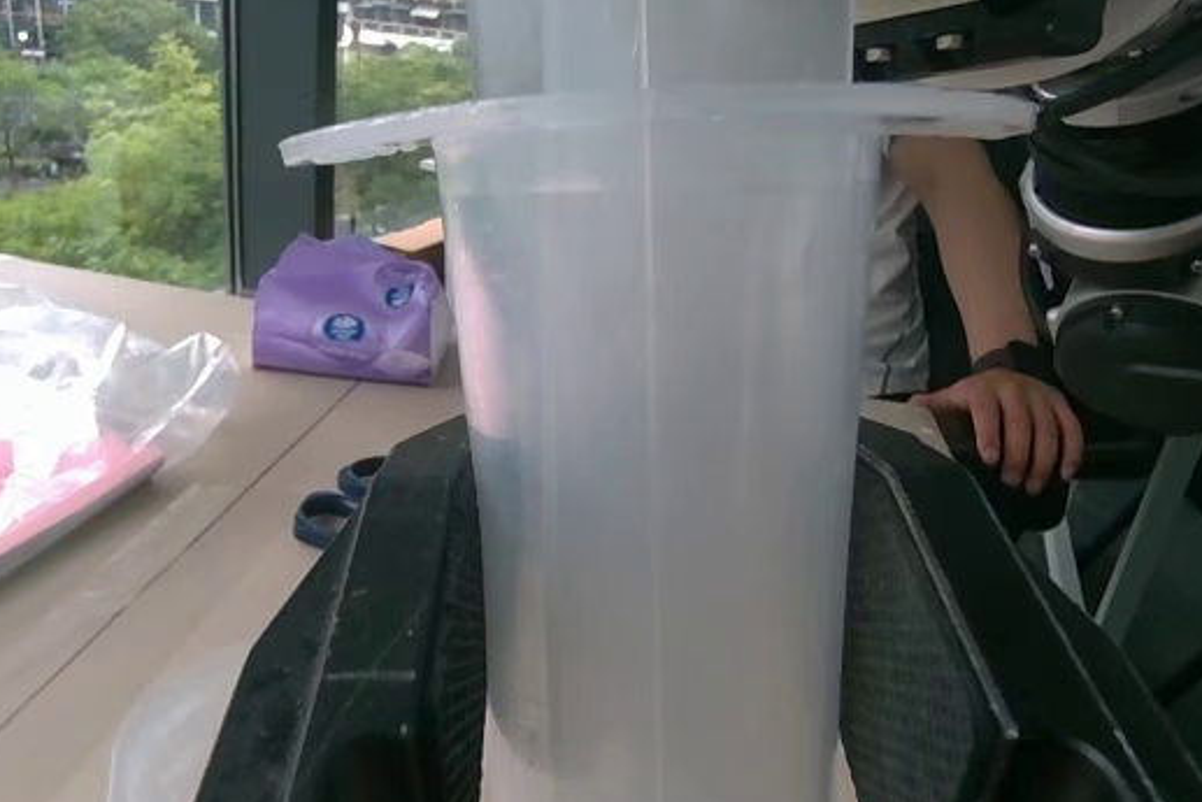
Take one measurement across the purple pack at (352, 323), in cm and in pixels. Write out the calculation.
Actual span ~ 8.8 cm
Endpoints: (346, 375), (362, 237)
Span in the image = sqrt((362 - 346)**2 + (375 - 237)**2) = 139 px
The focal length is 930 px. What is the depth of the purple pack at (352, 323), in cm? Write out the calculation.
Distance = focal length * actual span / span in the image = 930 * 8.8 / 139 = 58.9 cm
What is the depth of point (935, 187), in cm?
91.8
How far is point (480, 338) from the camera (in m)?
0.076
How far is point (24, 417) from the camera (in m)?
0.430
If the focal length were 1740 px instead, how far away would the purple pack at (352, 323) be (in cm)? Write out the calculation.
Distance = focal length * actual span / span in the image = 1740 * 8.8 / 139 = 110.2 cm
